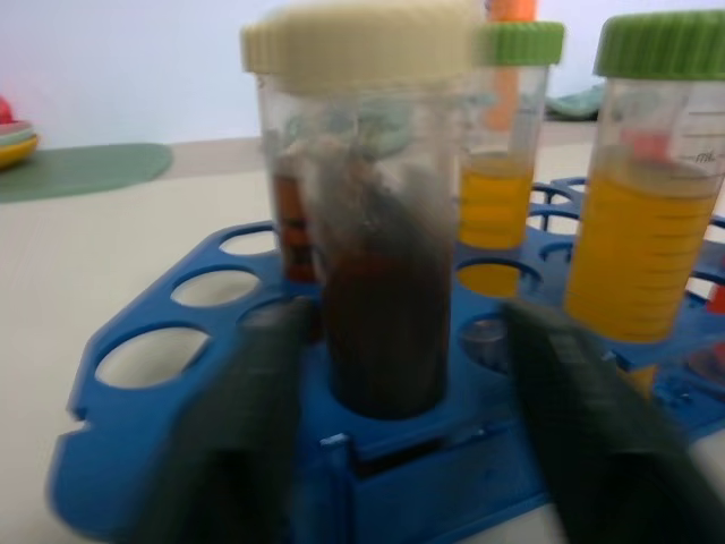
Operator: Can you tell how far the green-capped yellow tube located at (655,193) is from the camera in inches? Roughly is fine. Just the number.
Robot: 4
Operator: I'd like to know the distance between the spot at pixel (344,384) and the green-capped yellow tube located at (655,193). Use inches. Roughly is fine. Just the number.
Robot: 3
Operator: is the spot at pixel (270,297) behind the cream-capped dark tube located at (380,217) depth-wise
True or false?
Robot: True.
